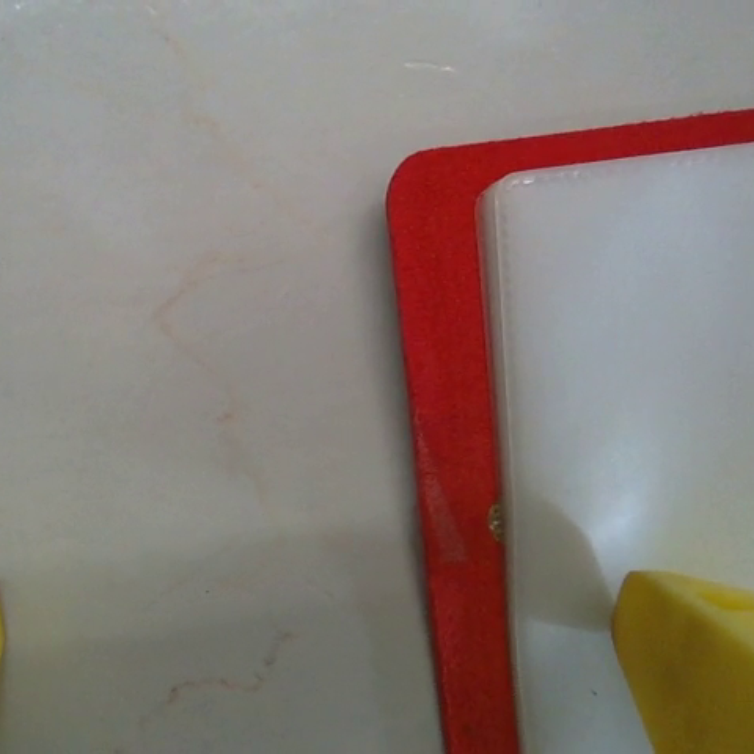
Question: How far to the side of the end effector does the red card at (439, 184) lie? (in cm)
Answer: right by 1.9 centimetres

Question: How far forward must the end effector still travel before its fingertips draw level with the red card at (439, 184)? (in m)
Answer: 0.023 metres

